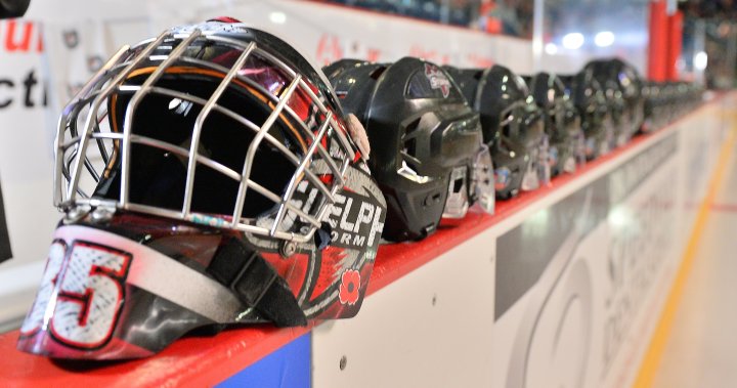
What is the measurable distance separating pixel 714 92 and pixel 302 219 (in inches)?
572

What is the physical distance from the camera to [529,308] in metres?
1.38

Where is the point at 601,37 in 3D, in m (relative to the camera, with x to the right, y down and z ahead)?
(3.14, -2.11, 8.98)

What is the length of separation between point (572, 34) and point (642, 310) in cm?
646

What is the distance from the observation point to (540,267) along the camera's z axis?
1.43m

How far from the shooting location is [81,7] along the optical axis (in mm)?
2400

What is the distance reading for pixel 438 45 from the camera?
513cm

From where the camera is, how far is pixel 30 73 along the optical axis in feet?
7.34

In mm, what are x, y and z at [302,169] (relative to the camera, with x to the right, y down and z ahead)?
(-60, -22, 604)

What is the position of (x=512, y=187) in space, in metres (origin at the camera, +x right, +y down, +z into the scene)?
(0.29, -0.01, 1.35)

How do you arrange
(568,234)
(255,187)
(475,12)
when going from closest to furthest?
(255,187)
(568,234)
(475,12)

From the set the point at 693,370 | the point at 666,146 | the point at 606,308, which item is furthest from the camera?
the point at 666,146

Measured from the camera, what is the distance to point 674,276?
3.87m

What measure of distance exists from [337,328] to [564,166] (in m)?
1.11

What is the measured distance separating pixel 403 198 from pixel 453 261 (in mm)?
163

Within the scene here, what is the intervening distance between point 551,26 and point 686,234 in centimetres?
422

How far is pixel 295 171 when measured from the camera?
637 millimetres

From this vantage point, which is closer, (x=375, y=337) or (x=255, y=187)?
(x=255, y=187)

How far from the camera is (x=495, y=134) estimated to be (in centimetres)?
128

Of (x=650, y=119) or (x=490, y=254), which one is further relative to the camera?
(x=650, y=119)

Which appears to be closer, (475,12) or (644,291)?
(644,291)

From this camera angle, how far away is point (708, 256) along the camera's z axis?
453 centimetres

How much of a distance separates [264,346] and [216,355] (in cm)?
6
